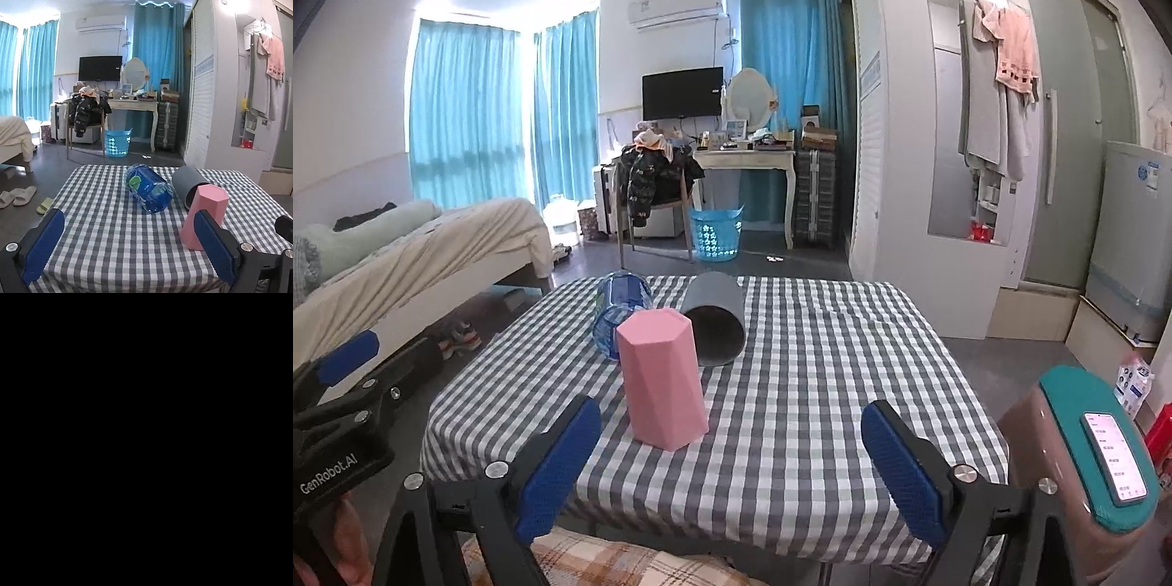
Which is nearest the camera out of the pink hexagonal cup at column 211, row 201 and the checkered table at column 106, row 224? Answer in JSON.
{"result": "pink hexagonal cup"}

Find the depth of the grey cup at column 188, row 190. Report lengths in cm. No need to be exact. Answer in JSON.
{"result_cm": 33}

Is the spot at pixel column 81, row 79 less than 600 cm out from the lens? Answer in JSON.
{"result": true}

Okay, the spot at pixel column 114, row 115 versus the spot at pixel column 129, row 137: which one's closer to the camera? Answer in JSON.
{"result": "spot at pixel column 129, row 137"}

